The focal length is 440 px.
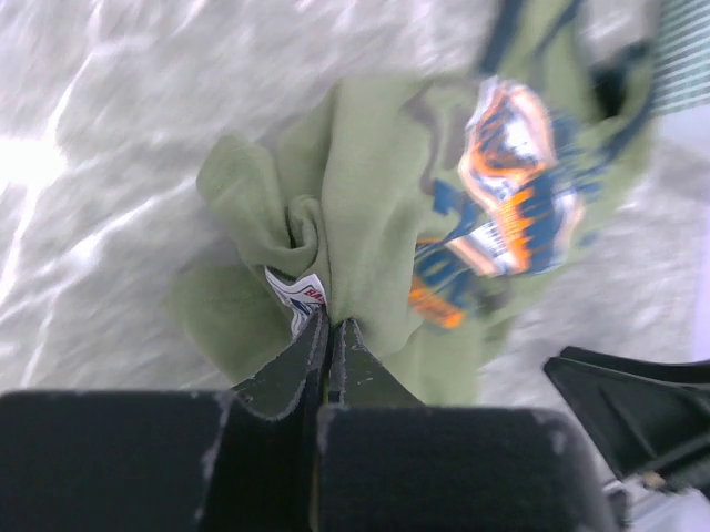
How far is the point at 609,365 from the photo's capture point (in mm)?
340

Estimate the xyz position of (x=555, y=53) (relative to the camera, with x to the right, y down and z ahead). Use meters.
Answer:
(0.179, -0.191, 0.382)

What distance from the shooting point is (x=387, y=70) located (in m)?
0.290

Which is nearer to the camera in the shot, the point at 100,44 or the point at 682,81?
the point at 100,44

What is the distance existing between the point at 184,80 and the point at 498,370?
12.85 inches

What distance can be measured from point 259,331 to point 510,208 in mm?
165

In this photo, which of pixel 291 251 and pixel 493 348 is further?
pixel 493 348

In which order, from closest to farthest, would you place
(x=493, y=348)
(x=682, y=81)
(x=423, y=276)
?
(x=423, y=276), (x=493, y=348), (x=682, y=81)

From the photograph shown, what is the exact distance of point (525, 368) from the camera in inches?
15.80

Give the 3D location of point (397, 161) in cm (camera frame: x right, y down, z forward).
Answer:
(1.8, -4.4, 17.8)

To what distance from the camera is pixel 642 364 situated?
0.335m

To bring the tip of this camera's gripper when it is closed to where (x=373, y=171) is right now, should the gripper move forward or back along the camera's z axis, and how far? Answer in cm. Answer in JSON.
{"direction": "forward", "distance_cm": 2.3}

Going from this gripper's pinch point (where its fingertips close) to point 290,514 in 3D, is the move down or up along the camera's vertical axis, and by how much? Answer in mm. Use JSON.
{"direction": "down", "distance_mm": 21}

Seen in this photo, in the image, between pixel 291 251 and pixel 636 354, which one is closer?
pixel 291 251

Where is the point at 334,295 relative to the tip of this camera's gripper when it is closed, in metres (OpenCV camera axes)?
(-0.001, -0.009, 0.000)

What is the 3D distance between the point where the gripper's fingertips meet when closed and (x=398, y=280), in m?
0.033

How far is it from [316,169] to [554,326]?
1.055 ft

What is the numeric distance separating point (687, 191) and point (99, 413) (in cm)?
69.3

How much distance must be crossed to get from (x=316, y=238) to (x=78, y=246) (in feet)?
0.413

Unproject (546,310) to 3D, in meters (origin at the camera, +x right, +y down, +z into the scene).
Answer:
(0.183, 0.040, 0.410)

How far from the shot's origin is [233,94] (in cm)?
23.8

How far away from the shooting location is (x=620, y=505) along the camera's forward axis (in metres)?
0.524

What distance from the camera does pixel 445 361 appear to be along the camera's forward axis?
0.291 metres

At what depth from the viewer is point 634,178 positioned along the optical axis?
470 millimetres

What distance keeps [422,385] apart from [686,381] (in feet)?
0.626

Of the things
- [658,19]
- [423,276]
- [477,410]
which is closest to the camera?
[477,410]

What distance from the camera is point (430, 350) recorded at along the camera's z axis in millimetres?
286
